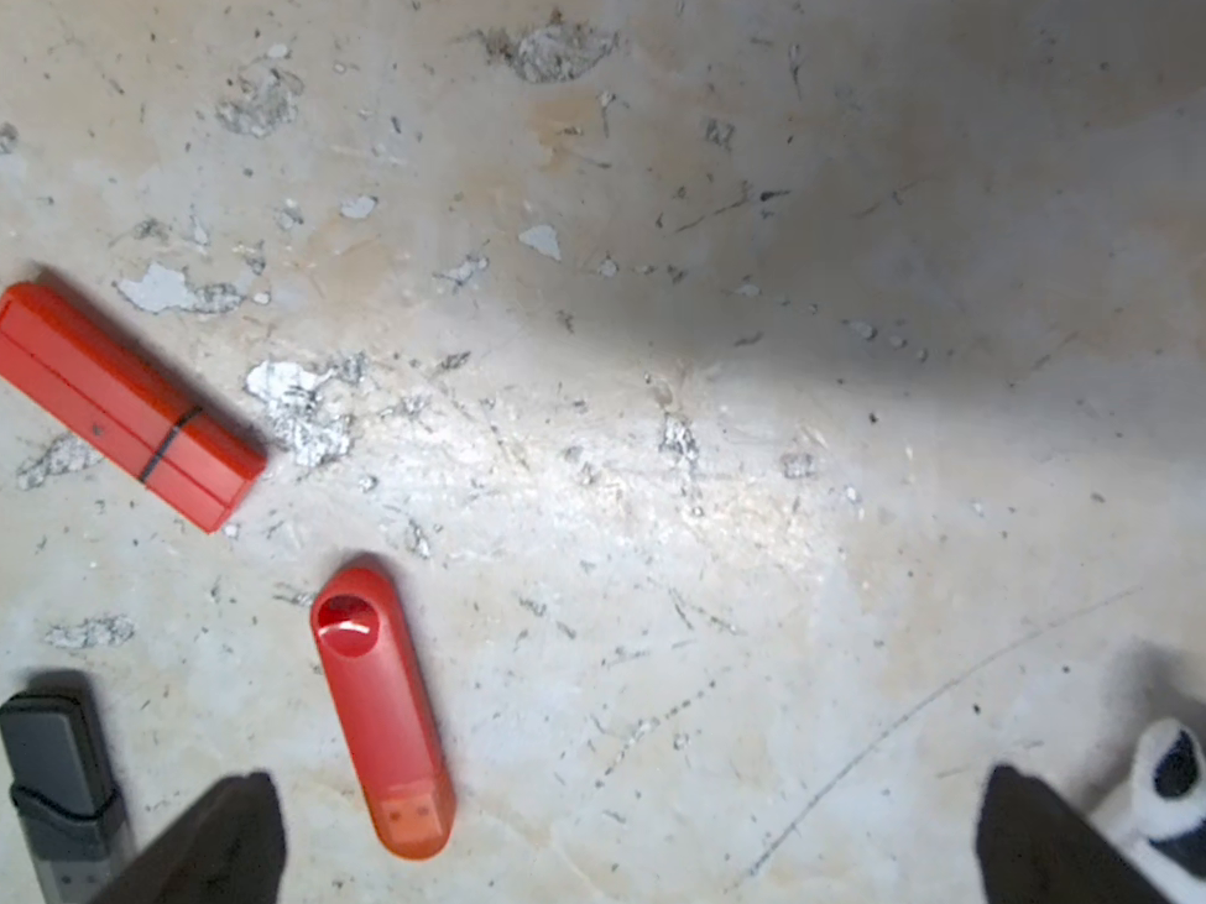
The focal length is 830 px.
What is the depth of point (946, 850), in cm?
18.4
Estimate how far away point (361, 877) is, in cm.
19.5
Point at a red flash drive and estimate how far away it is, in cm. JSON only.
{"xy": [356, 612], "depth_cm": 17.0}
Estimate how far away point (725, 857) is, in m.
0.187
